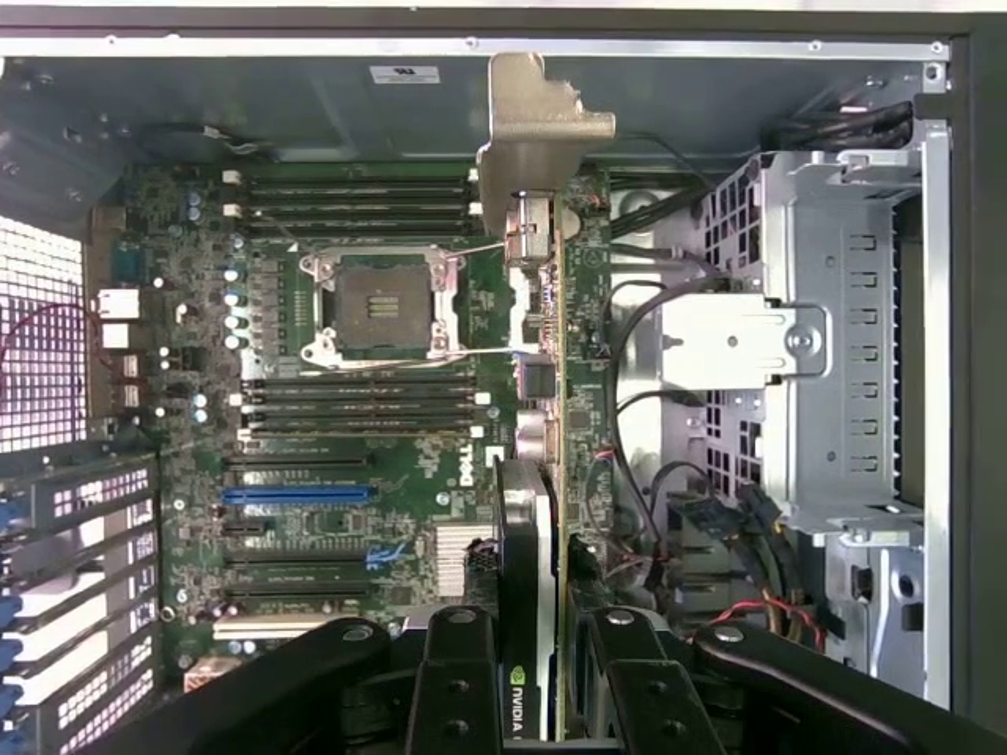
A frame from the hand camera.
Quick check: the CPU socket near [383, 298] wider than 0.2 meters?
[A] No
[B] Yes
[A]
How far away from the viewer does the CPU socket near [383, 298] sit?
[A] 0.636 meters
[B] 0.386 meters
[B]
